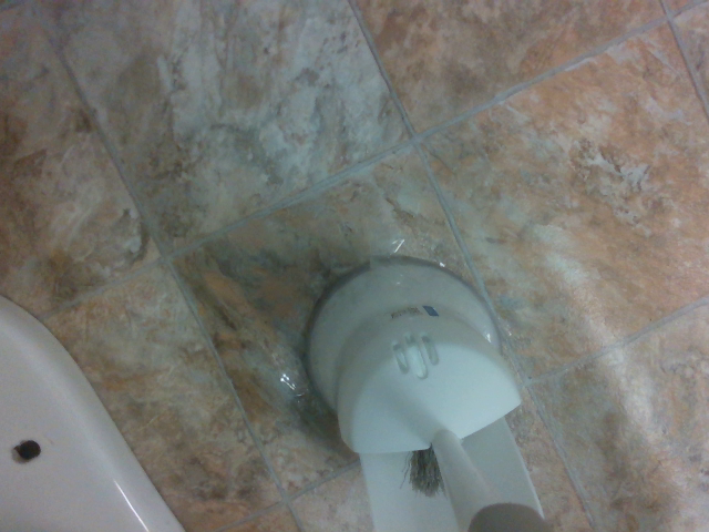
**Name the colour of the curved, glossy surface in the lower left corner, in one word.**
White

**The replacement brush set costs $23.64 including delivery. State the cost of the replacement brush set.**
$23.64

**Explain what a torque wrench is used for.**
A torque wrench is used to tighten a nut or bolt to a specific amount of turning force.

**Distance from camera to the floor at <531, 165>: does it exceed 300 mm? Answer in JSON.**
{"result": true}

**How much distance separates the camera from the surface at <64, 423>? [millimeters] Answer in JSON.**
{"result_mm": 470}

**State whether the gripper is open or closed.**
I can't tell, as no gripper fingers or jaws are clearly visible in the photo.

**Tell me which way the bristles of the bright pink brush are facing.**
The bristles in view are dark greyish, not bright pink, and they point roughly toward the bottom of the photo.

